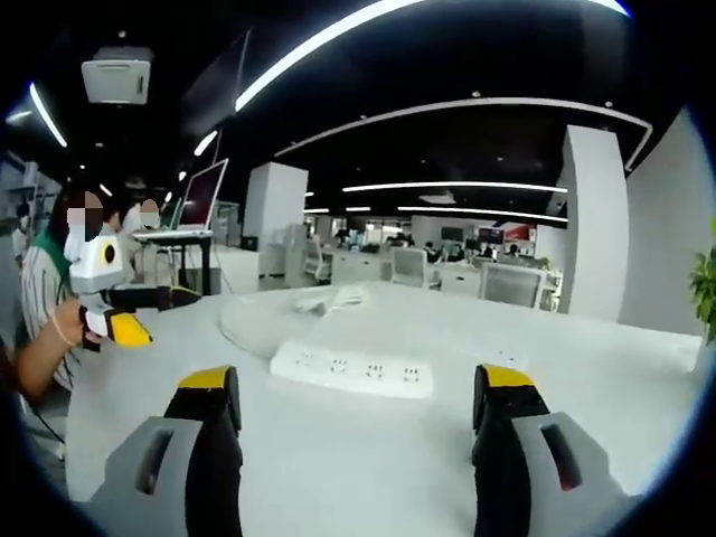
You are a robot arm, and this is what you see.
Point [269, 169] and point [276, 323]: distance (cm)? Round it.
459 centimetres

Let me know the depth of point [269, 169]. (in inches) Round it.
167 inches

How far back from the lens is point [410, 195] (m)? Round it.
4.76 metres

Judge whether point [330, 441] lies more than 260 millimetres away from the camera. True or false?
false

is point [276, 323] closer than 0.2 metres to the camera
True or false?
false

